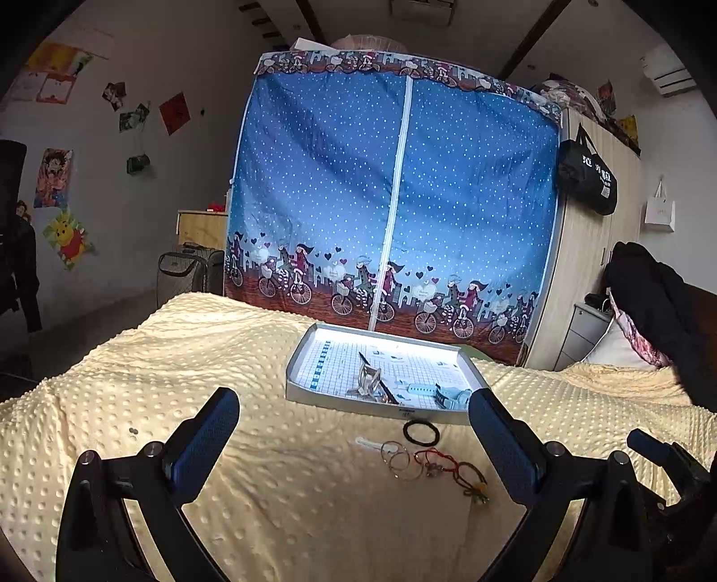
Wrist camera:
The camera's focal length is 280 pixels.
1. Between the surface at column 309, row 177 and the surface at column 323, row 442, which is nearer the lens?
The surface at column 323, row 442
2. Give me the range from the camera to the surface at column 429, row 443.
14 in
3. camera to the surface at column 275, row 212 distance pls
45 in
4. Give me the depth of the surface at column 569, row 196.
36 in
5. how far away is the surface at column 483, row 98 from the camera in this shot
35 in
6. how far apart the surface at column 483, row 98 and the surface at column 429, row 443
54 in
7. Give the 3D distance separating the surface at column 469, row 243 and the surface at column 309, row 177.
29 in
